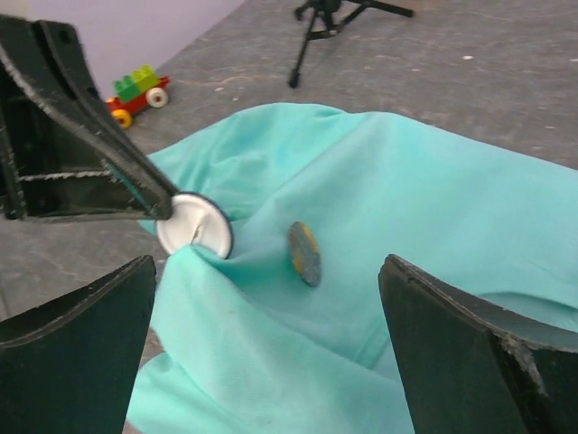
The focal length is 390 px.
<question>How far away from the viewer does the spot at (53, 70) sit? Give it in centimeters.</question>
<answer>19.3 centimeters.</answer>
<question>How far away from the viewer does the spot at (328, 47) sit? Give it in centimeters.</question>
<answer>54.0 centimeters.</answer>
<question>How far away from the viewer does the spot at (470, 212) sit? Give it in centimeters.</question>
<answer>31.3 centimeters.</answer>
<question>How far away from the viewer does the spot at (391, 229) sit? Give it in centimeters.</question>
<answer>31.9 centimeters.</answer>
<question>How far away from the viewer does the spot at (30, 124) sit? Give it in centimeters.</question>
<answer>19.2 centimeters.</answer>
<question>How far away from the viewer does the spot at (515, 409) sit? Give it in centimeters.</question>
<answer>6.9 centimeters.</answer>
